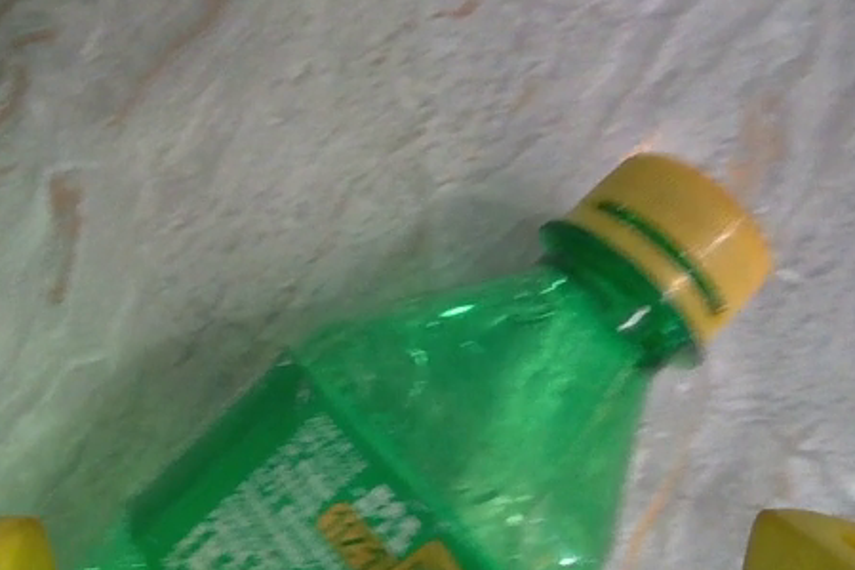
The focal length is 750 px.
**Question:** In a pixel editor, which arrow, left or right, would you hold to drag a marker placed on the green bottle near (372, 551) over to the yellow cap near (656, 208)?
**Answer:** right

**Question:** Starting at the middle of the photo, does the path to the yellow cap near (656, 208) head away from or towards the right border?
**Answer:** towards

**Question:** Sweeping your gaze up the frame from its lower edge, which would you notice first, the yellow cap near (656, 208) or the green bottle near (372, 551)?
**Answer:** the green bottle

**Question:** Turn the image upside down: which of the green bottle near (372, 551) or the yellow cap near (656, 208) would now appear higher?
**Answer:** the green bottle

